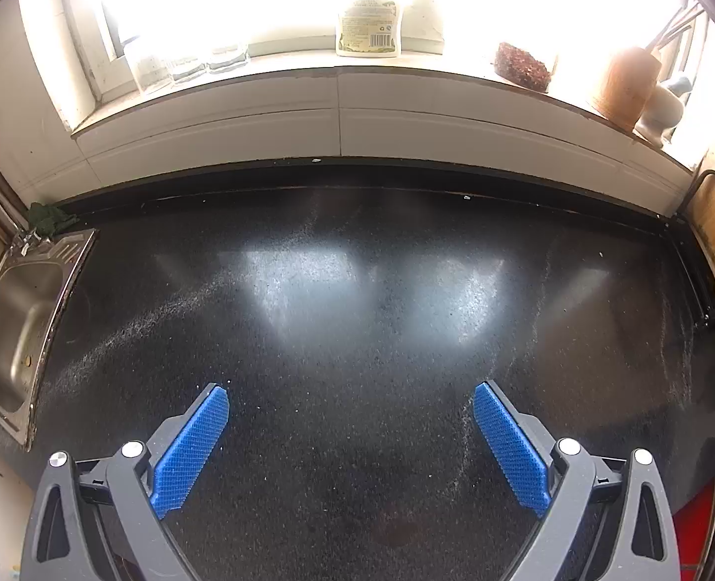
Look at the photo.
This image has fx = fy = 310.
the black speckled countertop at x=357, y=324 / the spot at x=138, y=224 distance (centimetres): 38.9
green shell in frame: no
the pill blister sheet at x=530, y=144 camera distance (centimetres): can't see any pill blister sheet
